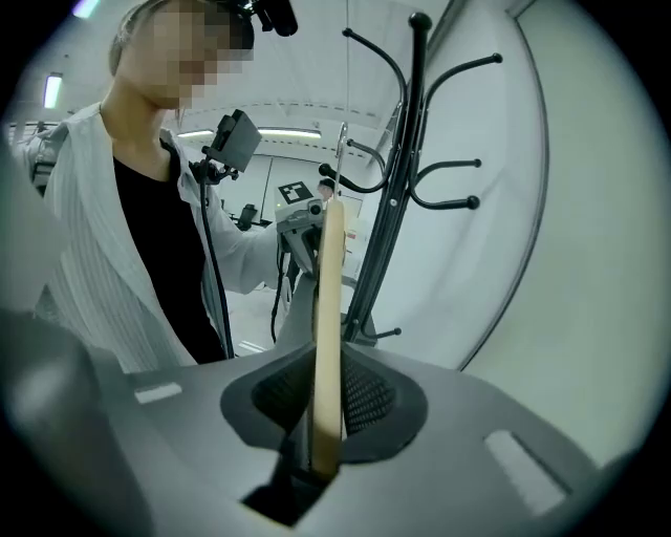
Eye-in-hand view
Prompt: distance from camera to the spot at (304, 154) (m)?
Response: 3.700 meters

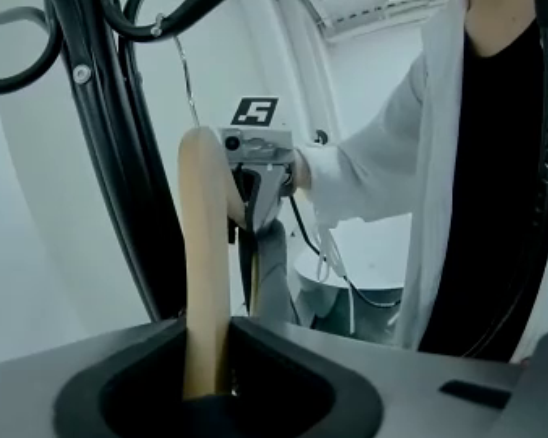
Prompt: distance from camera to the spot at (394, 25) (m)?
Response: 3.452 meters

